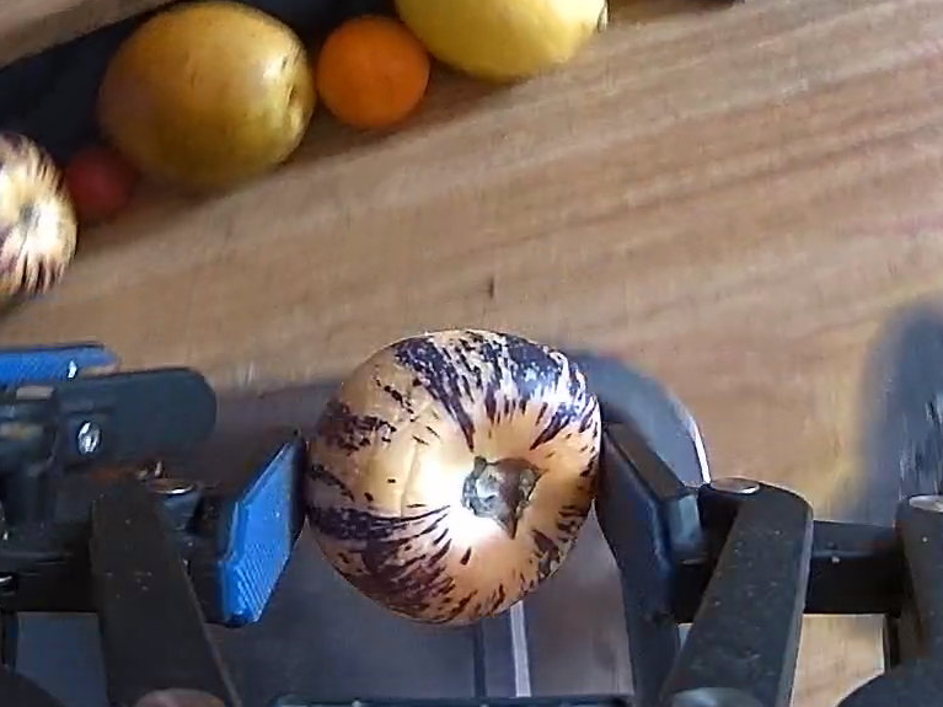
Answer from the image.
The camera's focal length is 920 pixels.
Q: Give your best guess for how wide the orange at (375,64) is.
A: 3.4 centimeters.
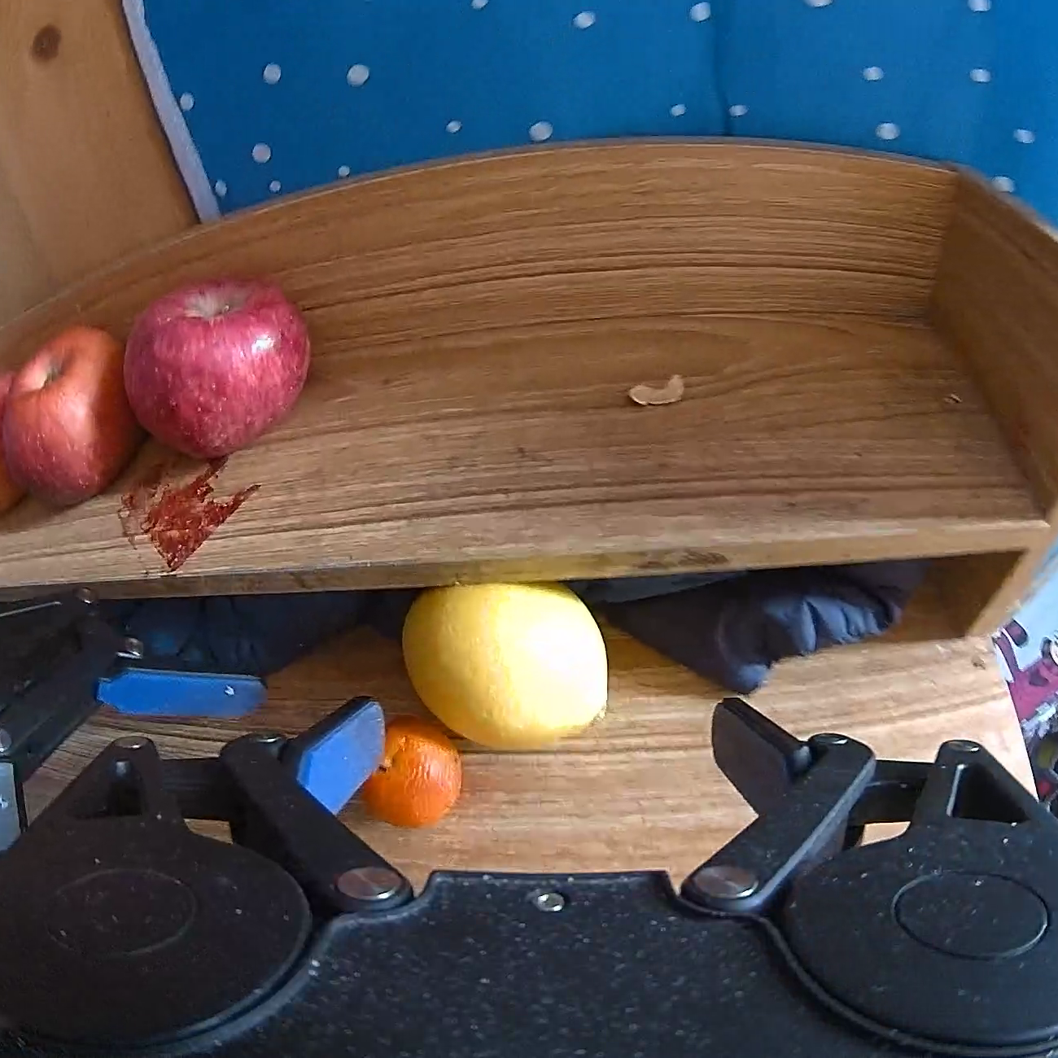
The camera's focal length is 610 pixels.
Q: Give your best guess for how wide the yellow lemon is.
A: 5.9 centimeters.
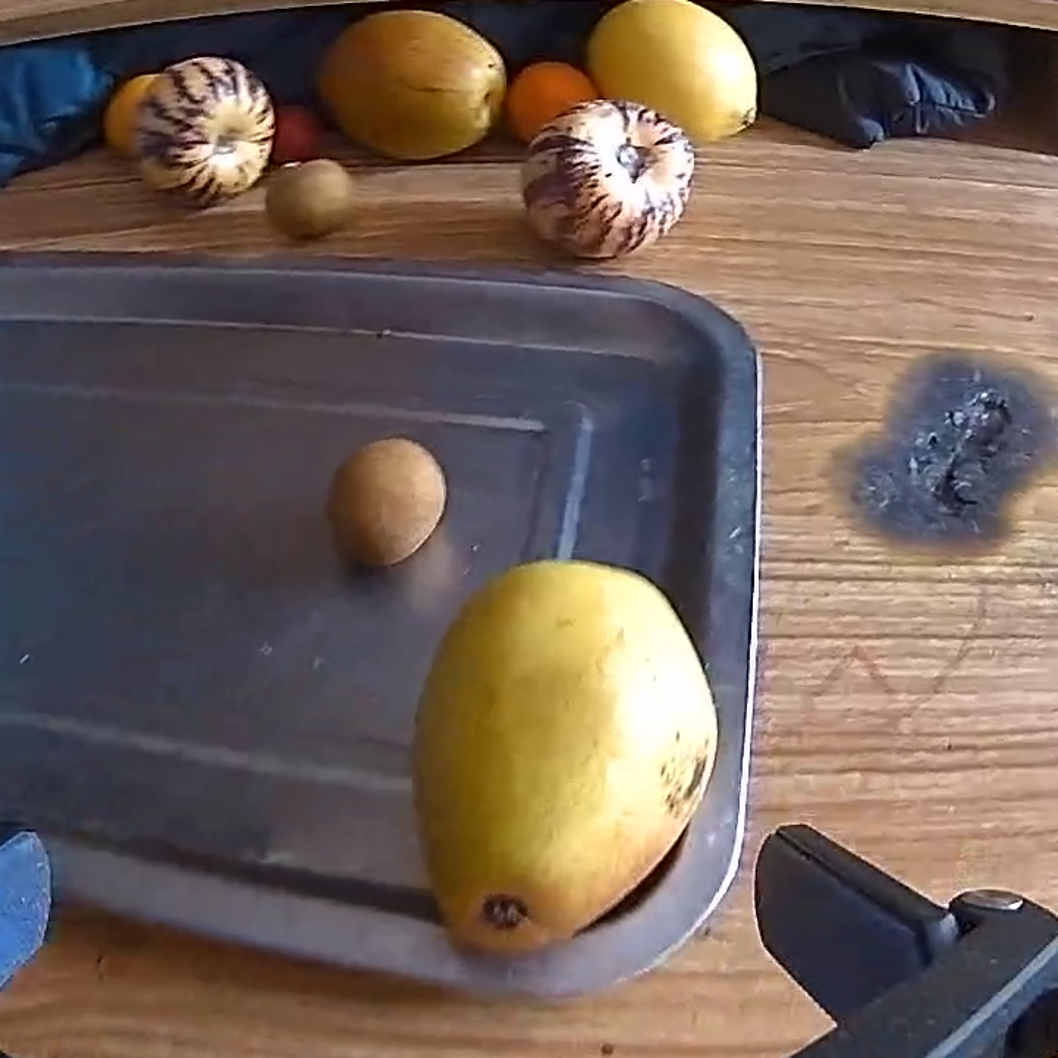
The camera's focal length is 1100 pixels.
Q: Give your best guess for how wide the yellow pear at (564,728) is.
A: 5.4 centimeters.
